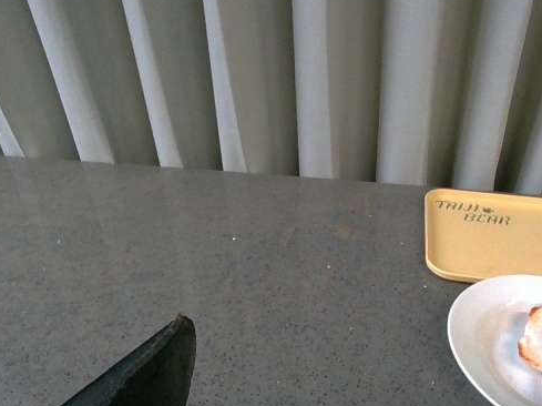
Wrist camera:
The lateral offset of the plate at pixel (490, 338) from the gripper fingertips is 5.7 inches right.
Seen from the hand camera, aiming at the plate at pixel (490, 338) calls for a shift down.
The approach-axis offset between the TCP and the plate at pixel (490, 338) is 9.5 inches.
